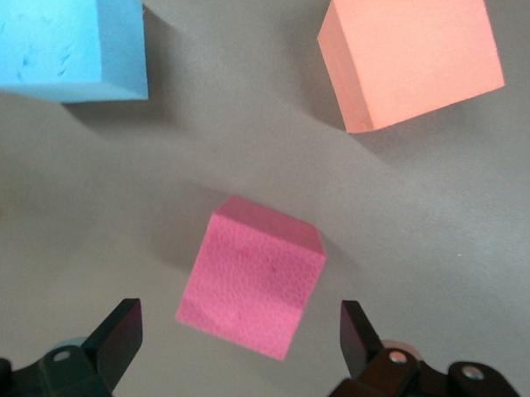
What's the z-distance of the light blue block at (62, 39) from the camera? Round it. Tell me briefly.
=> Estimated at 0.15 m.
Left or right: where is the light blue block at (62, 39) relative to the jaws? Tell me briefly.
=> Left, that's it.
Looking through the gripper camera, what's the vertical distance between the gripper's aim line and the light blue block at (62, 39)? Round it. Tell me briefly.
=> Shift 0.13 m up to line up.
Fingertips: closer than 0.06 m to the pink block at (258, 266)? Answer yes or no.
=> Yes
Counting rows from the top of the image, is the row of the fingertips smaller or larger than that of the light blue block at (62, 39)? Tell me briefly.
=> The row number is larger for the fingertips.
